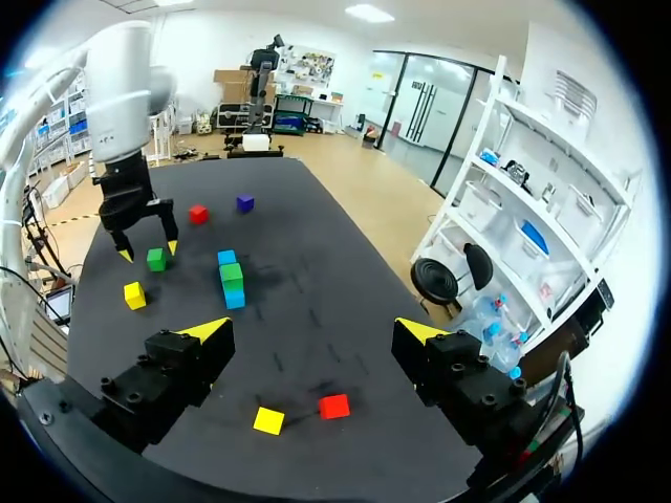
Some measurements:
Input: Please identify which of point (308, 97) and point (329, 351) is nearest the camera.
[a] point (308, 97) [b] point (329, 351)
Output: [b]
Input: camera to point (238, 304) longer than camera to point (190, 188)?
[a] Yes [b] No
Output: [b]
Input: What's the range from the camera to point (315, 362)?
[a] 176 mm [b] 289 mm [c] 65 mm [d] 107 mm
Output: [b]
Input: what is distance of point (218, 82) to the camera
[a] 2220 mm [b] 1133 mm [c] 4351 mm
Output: [a]
